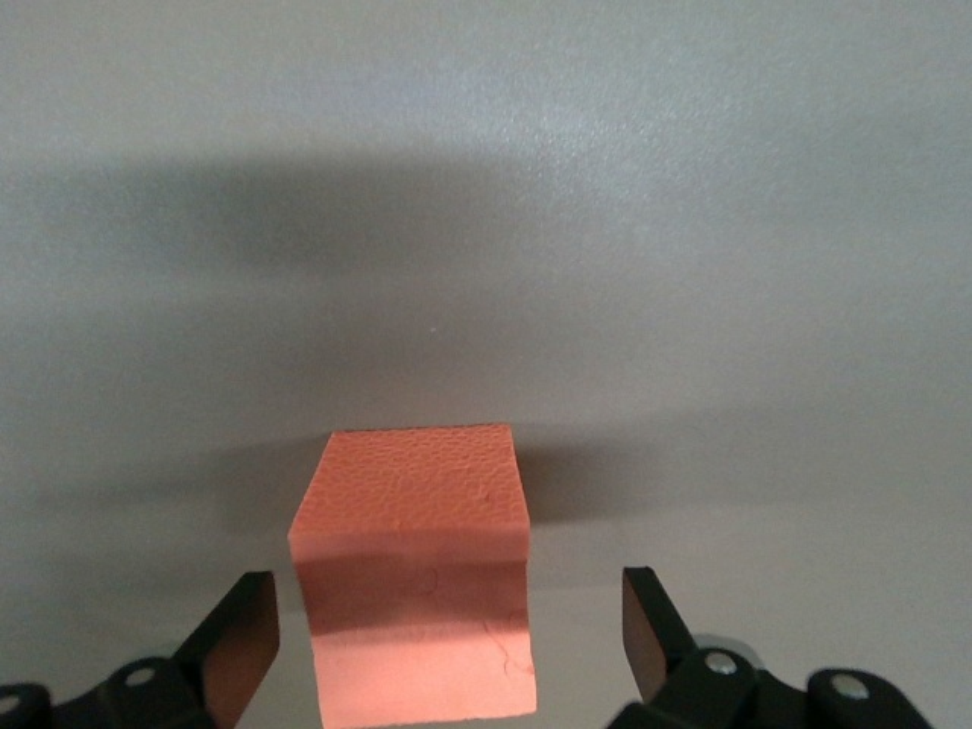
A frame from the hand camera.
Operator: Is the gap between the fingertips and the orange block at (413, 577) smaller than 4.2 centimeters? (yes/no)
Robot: Yes.
